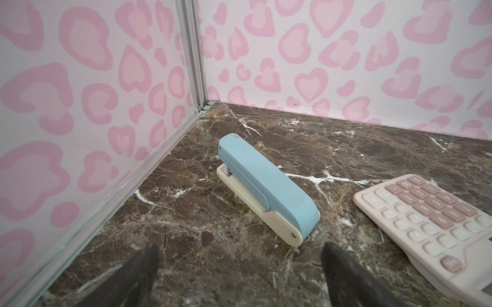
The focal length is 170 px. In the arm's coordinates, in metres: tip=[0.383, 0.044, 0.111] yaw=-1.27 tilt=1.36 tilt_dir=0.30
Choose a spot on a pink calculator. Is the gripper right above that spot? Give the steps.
Pink calculator: at (439, 229)
Spot straight below the gripper: (238, 305)
Error right in the picture ≈ 0.216 m
Error up in the picture ≈ 0.051 m
Picture right, in the arm's axes = (cos(yaw), sin(yaw)) = (cos(-1.27), sin(-1.27)) = (0.296, -0.955)
Picture up, in the arm's axes = (-sin(yaw), cos(yaw)) = (0.955, 0.296)
Move = error right × picture right + error up × picture up = 0.216 × (0.296, -0.955) + 0.051 × (0.955, 0.296) = (0.113, -0.191) m
New position = tip + move = (0.383, 0.044) + (0.113, -0.191) = (0.496, -0.147) m
Length of the move = √(0.113² + (-0.191)²) = 0.222 m
Lined up (within 0.02 m)? 0.222 ≥ 0.02, so no
